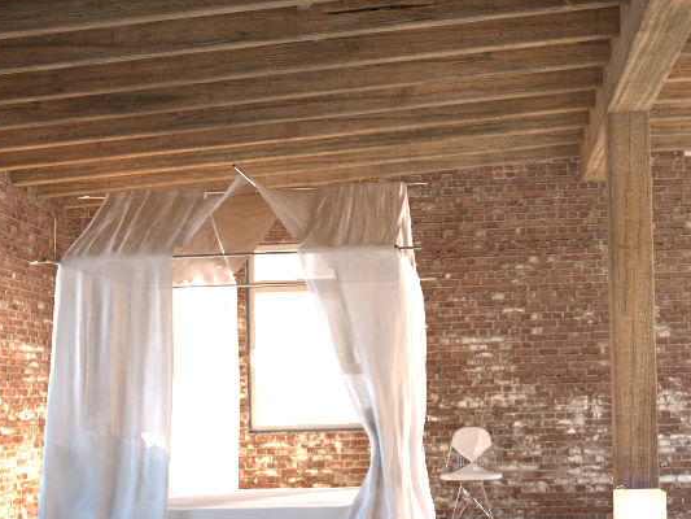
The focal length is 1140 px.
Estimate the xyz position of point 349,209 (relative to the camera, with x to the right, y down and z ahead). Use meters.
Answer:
(0.03, -0.33, 7.84)

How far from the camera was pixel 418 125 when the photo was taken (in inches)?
357

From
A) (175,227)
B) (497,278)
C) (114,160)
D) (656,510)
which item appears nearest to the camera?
(656,510)

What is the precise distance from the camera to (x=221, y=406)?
9106mm

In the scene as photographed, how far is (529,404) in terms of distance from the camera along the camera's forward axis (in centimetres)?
1047

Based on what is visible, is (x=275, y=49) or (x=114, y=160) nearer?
(x=275, y=49)

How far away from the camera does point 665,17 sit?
20.1 ft

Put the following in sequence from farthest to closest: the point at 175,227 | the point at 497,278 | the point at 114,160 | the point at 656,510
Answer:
the point at 497,278 → the point at 114,160 → the point at 175,227 → the point at 656,510

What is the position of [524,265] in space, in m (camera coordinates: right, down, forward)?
(1.67, 0.06, 10.63)

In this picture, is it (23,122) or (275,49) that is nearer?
(275,49)

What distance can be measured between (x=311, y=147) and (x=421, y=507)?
322 cm

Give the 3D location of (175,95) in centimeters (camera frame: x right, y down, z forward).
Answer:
(-117, -112, 812)

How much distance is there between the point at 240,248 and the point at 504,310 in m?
2.90

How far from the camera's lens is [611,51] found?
25.4ft

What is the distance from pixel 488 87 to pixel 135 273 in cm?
290

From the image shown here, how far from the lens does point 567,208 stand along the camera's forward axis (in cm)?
1064

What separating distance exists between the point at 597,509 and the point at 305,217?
4.41 metres

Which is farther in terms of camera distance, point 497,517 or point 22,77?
point 497,517

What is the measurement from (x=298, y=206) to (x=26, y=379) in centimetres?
363

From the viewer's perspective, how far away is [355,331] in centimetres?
726

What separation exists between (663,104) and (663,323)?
6.93 ft

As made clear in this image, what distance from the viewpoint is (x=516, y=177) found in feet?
35.2

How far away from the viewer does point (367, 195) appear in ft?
26.4
